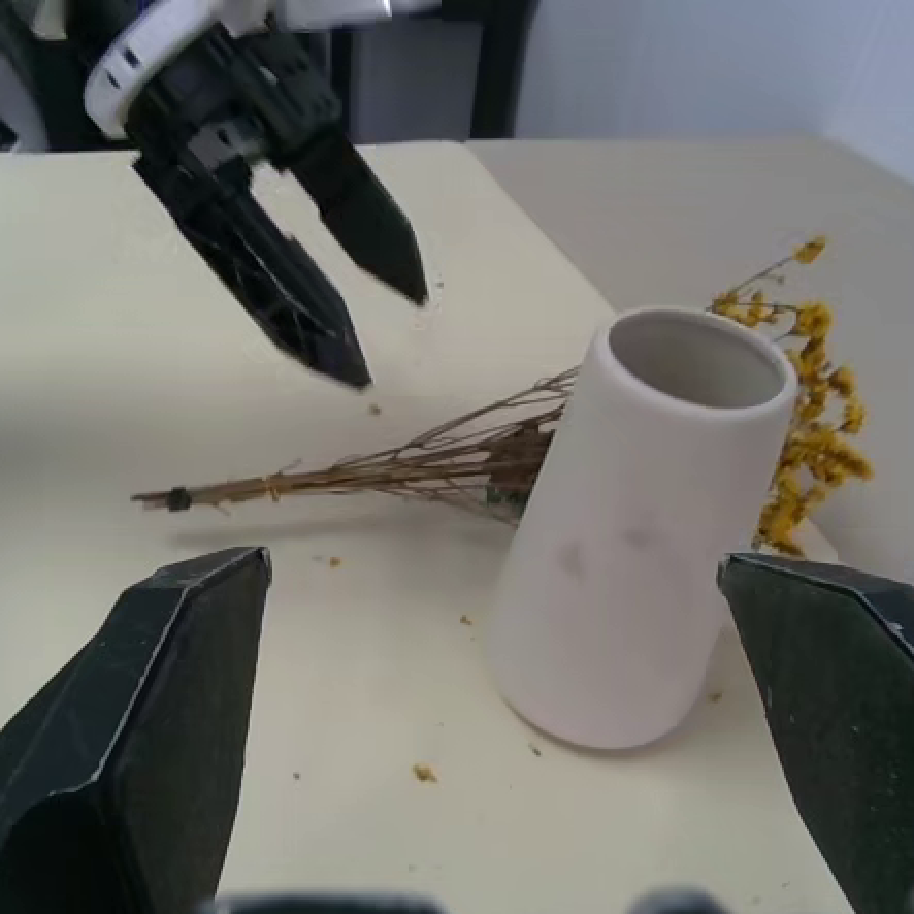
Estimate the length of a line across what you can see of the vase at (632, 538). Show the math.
Physical size ~ 14.5 cm
Edge pixels: (565, 740), (707, 315)
Size in the image = sqrt((707 - 565)**2 + (740 - 315)**2) = 448 px
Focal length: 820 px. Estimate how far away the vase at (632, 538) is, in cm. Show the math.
Distance from the camera = focal length * physical size / size in the image = 820 * 14.5 / 448 = 26.5 cm
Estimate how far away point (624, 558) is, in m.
0.231
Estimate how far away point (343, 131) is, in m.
0.277
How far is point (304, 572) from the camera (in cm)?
32.7
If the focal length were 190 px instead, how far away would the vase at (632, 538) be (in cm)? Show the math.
Distance from the camera = focal length * physical size / size in the image = 190 * 14.5 / 448 = 6.1 cm
